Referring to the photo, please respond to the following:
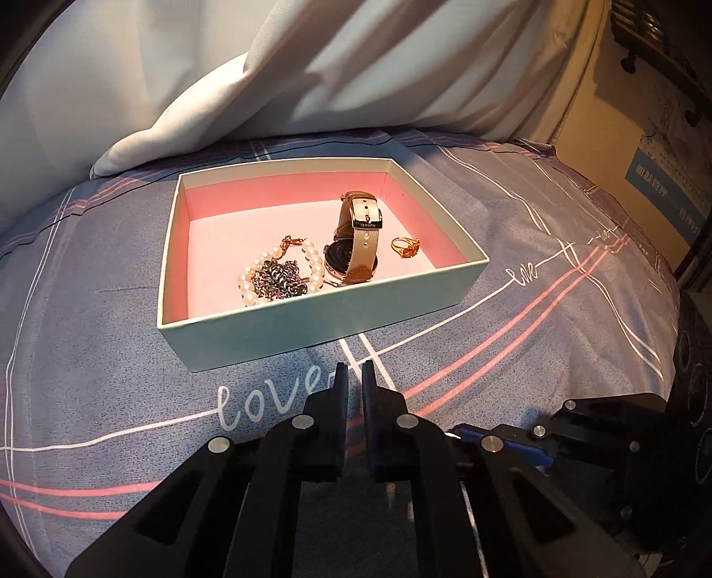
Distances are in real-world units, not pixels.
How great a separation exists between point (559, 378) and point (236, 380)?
0.224 metres

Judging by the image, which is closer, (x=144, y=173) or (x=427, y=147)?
(x=144, y=173)

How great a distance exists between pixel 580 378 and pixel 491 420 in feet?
0.337

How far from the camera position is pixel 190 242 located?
19.1cm

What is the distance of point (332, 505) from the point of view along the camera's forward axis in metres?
0.103

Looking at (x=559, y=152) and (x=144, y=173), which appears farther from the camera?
(x=559, y=152)

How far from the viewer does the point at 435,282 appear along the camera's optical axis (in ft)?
0.523

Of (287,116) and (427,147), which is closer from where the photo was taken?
(287,116)

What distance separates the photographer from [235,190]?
0.205 meters

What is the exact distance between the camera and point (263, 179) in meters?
0.209

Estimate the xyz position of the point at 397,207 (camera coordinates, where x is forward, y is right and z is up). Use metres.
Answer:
(0.255, 0.041, 0.090)

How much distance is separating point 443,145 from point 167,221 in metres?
0.444

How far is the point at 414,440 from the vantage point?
70mm

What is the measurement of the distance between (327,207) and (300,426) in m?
0.214

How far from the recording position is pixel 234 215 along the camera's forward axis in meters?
0.219

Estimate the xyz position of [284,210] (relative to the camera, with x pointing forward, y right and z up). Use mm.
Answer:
(234, -65, 81)

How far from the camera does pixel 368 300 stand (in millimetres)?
144

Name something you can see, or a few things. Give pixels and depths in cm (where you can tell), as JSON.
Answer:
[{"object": "white duvet", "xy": [311, 80], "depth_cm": 22.3}, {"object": "bed", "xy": [111, 275]}, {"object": "dark chain", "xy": [278, 282]}]
